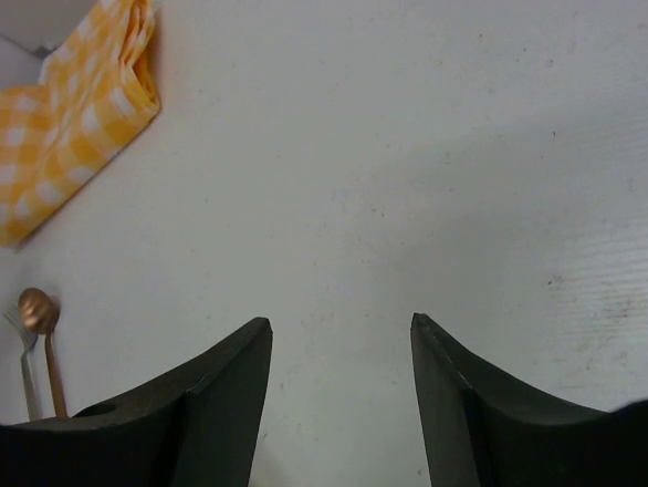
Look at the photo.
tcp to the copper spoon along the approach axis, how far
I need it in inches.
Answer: 7.0
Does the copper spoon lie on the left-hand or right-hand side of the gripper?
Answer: left
